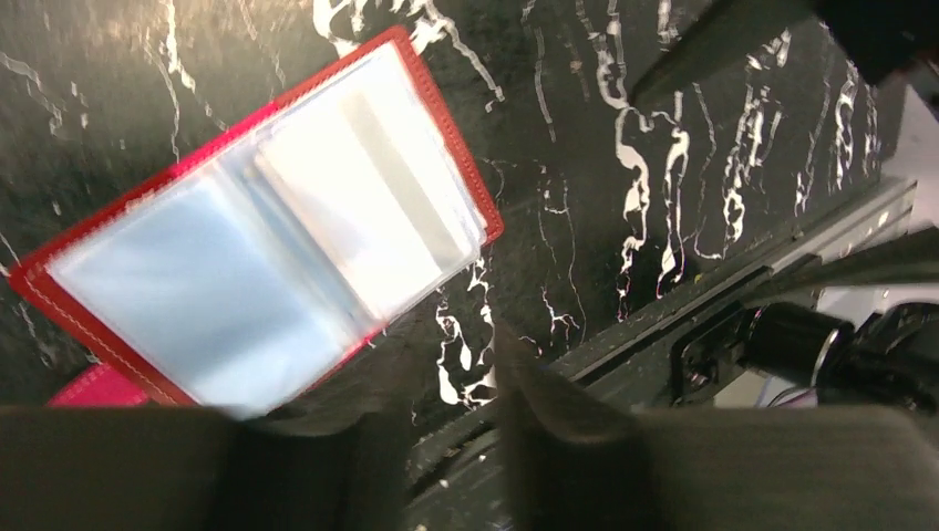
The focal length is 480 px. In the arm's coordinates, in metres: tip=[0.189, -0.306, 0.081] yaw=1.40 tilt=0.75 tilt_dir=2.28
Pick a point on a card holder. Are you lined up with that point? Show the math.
Card holder: at (233, 277)
Going straight down, the gripper lands at: (376, 270)
Error right in the image ≈ -0.055 m
Error up in the image ≈ 0.007 m
Image right, in the arm's axes = (cos(yaw), sin(yaw)) = (cos(1.40), sin(1.40)) = (0.170, 0.985)
Image up, in the arm's axes = (-sin(yaw), cos(yaw)) = (-0.985, 0.170)
Move = error right · image right + error up · image up = -0.055 · (0.170, 0.985) + 0.007 · (-0.985, 0.170) = (-0.016, -0.053) m
New position = tip + move = (0.189, -0.306) + (-0.016, -0.053) = (0.173, -0.359) m
Distance to move = √((-0.016)² + (-0.053)²) = 0.055 m
Lined up (within 0.02 m)? 0.055 ≥ 0.02, so no
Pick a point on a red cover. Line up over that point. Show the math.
Red cover: at (40, 290)
Going straight down, the gripper lands at: (376, 270)
Error right in the image ≈ -0.110 m
Error up in the image ≈ 0.010 m (measured in the arm's xy plane; from this camera angle, the point appears below the landing spot)
Image right, in the arm's axes = (cos(yaw), sin(yaw)) = (cos(1.40), sin(1.40)) = (0.170, 0.985)
Image up, in the arm's axes = (-sin(yaw), cos(yaw)) = (-0.985, 0.170)
Move = error right · image right + error up · image up = -0.110 · (0.170, 0.985) + 0.010 · (-0.985, 0.170) = (-0.029, -0.107) m
New position = tip + move = (0.189, -0.306) + (-0.029, -0.107) = (0.160, -0.413) m
Distance to move = √((-0.029)² + (-0.107)²) = 0.111 m
Lined up before moving (within 0.02 m)? 0.111 ≥ 0.02, so no
